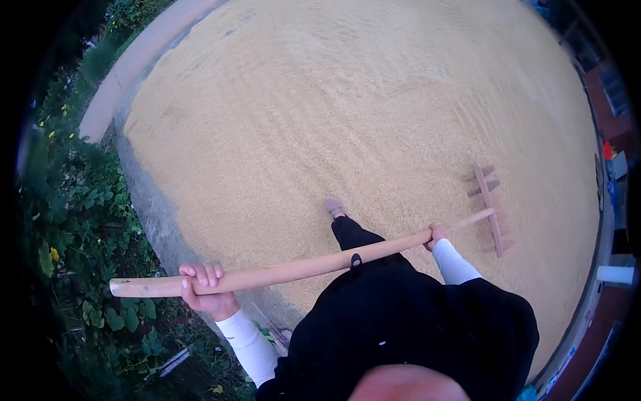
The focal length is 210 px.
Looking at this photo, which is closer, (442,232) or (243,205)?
(442,232)

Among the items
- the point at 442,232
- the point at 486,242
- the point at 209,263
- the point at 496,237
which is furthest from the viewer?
the point at 486,242

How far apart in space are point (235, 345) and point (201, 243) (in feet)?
4.19

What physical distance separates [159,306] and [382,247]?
2.38m

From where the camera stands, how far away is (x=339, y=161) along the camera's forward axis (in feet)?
4.30

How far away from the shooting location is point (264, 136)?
136.0cm

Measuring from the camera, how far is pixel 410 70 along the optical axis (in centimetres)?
139.0

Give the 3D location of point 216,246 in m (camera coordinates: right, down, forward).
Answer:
(-0.801, 0.293, 1.279)

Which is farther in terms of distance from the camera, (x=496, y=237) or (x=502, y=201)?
(x=502, y=201)

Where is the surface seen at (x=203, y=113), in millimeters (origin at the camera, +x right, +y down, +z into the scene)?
(-1152, -831, 1475)

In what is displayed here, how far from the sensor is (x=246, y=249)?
4.180 feet

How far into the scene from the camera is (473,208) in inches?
47.61

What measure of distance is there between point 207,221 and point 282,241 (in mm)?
594

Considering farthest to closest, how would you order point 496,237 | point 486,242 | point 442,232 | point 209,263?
point 486,242
point 496,237
point 442,232
point 209,263

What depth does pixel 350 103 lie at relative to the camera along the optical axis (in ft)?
4.51

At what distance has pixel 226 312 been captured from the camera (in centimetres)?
27.4

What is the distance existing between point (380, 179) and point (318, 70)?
41.34 inches

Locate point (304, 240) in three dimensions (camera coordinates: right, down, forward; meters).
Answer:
(-0.156, 0.224, 1.258)

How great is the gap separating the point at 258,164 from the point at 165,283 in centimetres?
121.2

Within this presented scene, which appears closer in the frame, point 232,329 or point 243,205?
point 232,329

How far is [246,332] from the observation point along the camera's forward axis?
11.10 inches

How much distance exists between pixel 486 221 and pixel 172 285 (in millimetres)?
1759

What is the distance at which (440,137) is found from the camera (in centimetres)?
130.6
